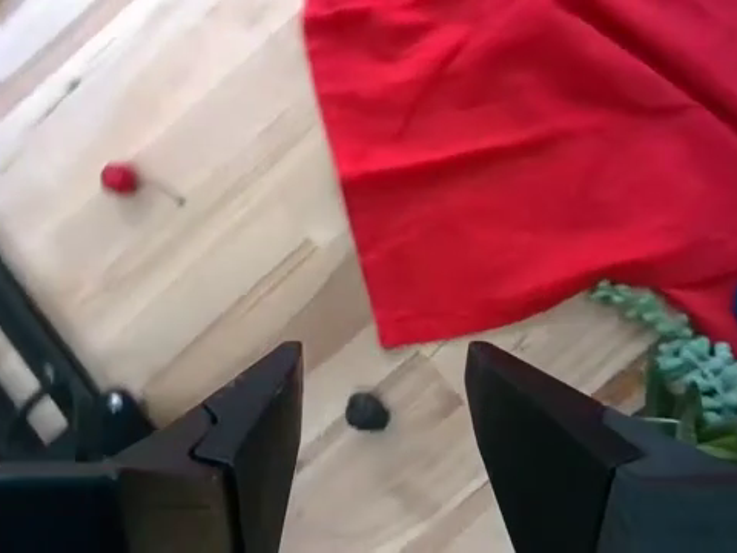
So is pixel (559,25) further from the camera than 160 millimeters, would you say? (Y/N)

Y

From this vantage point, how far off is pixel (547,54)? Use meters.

Maybe 0.309 meters.

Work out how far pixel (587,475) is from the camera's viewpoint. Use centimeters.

Somewhere near 6.5 centimeters.

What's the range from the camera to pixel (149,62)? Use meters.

About 0.339 meters from the camera.

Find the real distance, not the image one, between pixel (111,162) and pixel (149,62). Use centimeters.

Close to 7.4 centimeters.

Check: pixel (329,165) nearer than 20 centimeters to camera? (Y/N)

N

